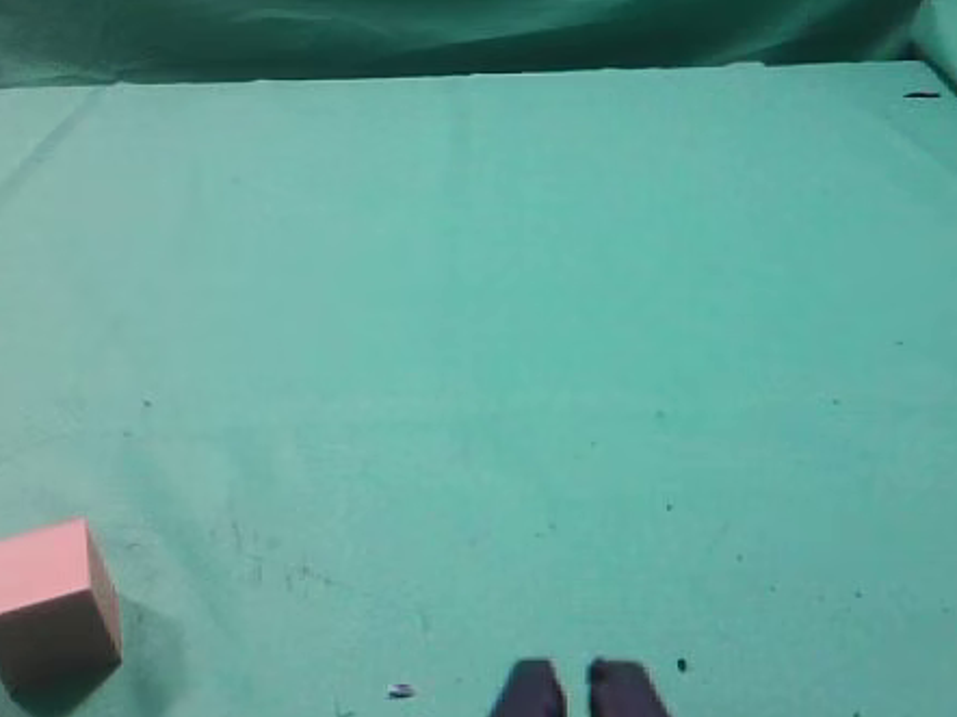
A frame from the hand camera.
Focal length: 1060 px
**The cube block seen at column 42, row 596: nearer than 3.4in to the end effector's fingertips? Return a boolean.**
False

